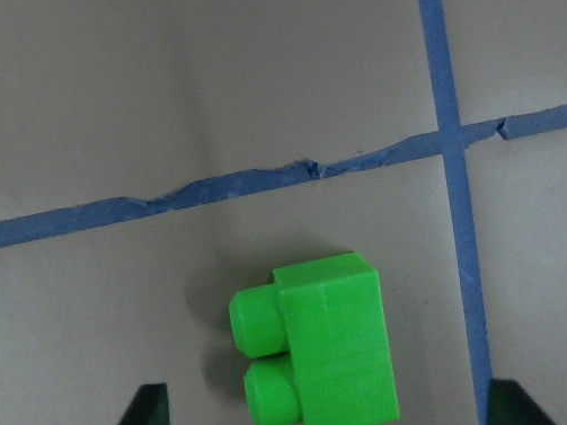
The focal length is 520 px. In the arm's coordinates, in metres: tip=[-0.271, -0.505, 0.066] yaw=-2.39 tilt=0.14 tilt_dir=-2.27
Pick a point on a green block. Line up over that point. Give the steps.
Green block: pixel (315, 326)
Going straight down, the gripper lands at: (305, 352)
Error right in the image ≈ 0.004 m
Error up in the image ≈ 0.010 m
Image right, in the arm's axes = (cos(yaw), sin(yaw)) = (cos(-2.39), sin(-2.39)) = (-0.731, -0.683)
Image up, in the arm's axes = (-sin(yaw), cos(yaw)) = (0.683, -0.731)
Move = error right × image right + error up × image up = 0.004 × (-0.731, -0.683) + 0.010 × (0.683, -0.731) = (0.004, -0.010) m
Goal = tip + move = (-0.271, -0.505) + (0.004, -0.010) = (-0.267, -0.515) m
Distance to move = √(0.004² + (-0.010)²) = 0.011 m
Already lined up (within 0.02 m)? 0.011 < 0.02, so yes
